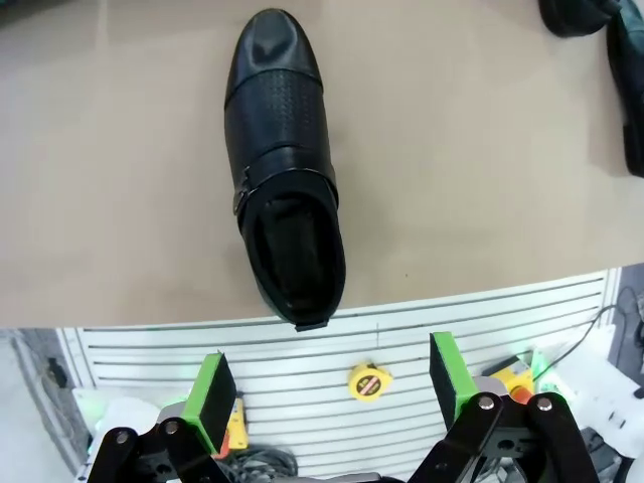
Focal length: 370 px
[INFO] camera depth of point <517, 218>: 0.373 m.
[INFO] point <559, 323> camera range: 0.585 m.
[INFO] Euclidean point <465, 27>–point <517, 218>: 0.218 m.
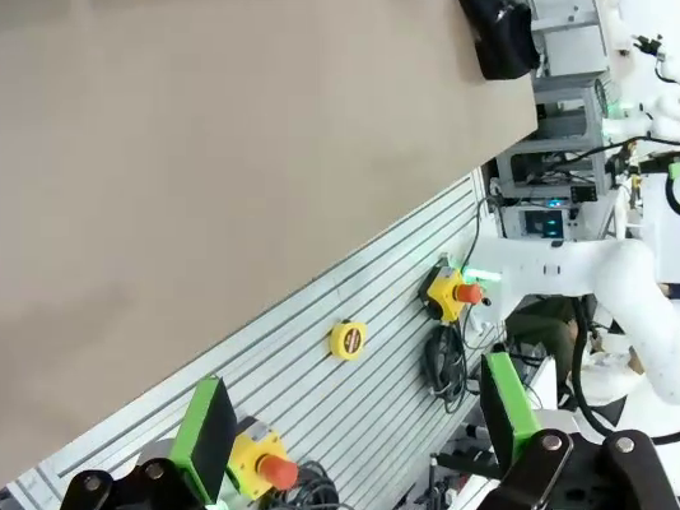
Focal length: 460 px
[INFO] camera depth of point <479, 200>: 1.041 m.
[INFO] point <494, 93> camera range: 0.782 m.
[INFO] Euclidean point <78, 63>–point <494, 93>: 0.708 m.
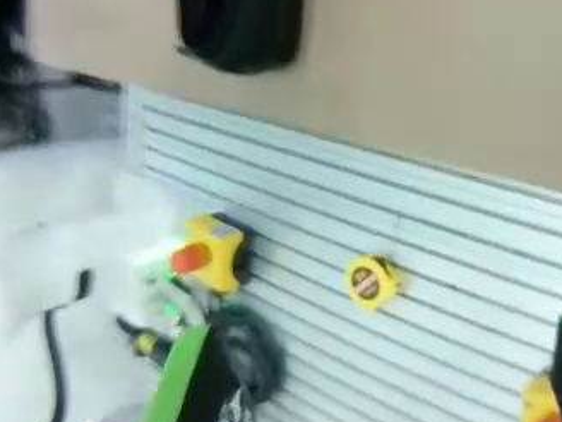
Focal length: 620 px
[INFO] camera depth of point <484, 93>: 0.424 m.
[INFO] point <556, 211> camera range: 0.539 m.
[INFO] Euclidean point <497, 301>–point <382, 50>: 0.291 m.
